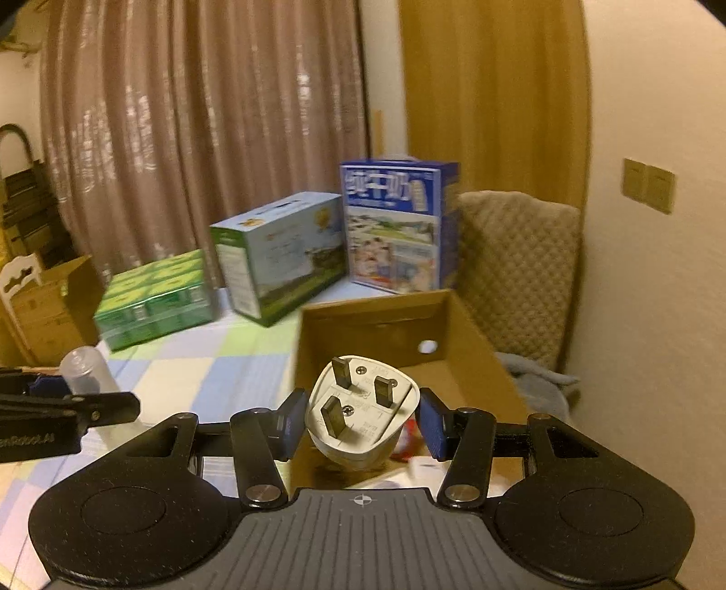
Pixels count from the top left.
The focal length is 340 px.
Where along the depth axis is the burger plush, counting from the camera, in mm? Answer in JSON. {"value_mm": null}
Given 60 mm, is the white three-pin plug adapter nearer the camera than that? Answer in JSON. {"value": false}
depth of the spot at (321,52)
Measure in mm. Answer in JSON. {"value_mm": 1173}
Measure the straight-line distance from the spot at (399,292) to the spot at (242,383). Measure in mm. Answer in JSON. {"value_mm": 381}
